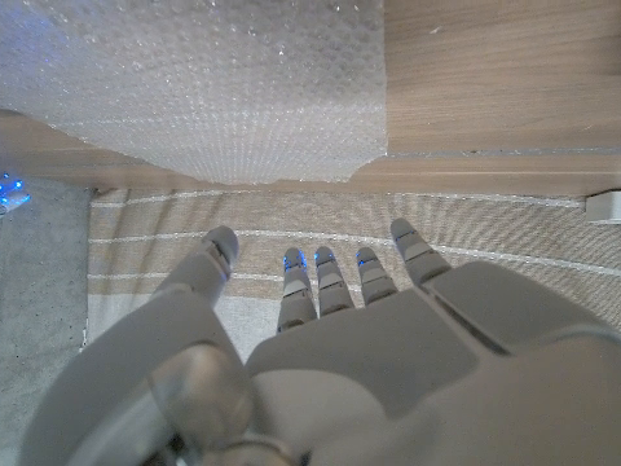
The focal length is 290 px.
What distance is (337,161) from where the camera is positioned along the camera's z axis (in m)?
0.42

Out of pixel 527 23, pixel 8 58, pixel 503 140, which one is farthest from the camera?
pixel 503 140

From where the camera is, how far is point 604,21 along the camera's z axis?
0.15 metres

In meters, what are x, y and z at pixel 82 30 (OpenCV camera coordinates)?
(-0.145, -0.118, 0.182)

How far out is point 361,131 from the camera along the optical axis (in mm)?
305

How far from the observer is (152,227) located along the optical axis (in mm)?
869

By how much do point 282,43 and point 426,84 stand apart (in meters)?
0.11

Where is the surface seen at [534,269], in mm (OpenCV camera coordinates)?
(437, 67, 569)

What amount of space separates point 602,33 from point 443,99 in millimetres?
92

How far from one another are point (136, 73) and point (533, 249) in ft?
2.24

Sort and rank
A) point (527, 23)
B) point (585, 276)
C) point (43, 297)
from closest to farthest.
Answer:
point (527, 23)
point (585, 276)
point (43, 297)

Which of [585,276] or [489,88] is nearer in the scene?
[489,88]

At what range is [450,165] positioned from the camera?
0.41 m

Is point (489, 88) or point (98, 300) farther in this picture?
point (98, 300)

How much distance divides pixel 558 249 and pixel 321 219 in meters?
0.47

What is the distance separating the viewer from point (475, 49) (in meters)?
0.18

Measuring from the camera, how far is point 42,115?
33.5cm

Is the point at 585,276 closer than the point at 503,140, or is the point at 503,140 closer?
the point at 503,140

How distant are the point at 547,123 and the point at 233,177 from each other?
1.658 feet

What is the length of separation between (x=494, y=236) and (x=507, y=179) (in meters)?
0.16

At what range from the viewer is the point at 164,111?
11.66 inches

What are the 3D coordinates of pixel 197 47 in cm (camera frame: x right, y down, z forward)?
(-7.5, -11.3, 19.2)

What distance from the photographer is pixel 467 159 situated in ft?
1.26
